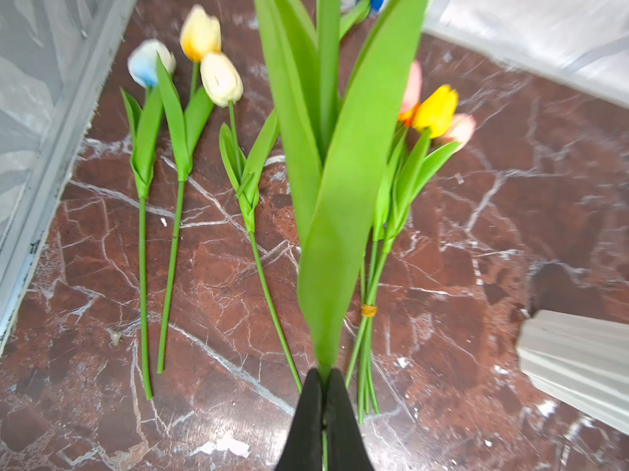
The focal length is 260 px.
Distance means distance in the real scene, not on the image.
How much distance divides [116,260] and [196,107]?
16.1 cm

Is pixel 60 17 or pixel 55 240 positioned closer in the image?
pixel 55 240

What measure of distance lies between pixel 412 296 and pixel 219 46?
1.051 ft

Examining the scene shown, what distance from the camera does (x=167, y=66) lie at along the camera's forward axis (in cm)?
26.7

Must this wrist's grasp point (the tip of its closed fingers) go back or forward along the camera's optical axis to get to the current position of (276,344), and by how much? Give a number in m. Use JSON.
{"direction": "forward", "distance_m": 0.177}

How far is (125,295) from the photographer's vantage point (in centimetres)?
26.6

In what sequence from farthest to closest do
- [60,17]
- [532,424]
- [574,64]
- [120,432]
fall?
1. [574,64]
2. [60,17]
3. [532,424]
4. [120,432]

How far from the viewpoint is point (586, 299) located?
29.9cm

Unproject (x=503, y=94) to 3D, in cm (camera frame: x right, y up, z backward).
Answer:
(23.4, 16.3, -31.6)

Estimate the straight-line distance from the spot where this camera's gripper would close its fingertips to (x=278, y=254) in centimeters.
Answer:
19.2

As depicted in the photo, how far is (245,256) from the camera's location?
27.7cm

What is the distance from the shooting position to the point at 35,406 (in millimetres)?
253

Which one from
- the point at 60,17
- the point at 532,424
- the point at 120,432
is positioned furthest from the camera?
the point at 60,17

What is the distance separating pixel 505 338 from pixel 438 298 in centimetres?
9.0

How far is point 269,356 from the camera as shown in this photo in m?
0.270

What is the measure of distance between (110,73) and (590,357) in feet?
1.705

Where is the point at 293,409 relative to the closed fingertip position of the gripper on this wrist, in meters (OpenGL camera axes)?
(-0.024, -0.113, -0.172)

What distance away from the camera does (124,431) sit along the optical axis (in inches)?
10.05

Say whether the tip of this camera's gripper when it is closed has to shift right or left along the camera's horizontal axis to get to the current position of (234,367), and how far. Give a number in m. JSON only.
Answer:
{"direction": "left", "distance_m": 0.082}

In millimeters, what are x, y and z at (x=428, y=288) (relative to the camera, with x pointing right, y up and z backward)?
(127, -55, -287)

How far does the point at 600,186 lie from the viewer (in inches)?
12.36

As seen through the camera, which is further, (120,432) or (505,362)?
(505,362)

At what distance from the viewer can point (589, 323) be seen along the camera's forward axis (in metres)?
0.222

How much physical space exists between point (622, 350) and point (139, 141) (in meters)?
0.445

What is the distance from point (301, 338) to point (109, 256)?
0.668 ft

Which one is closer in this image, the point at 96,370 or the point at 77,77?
the point at 96,370

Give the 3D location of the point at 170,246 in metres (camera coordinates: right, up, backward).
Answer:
(-0.144, -0.011, -0.273)
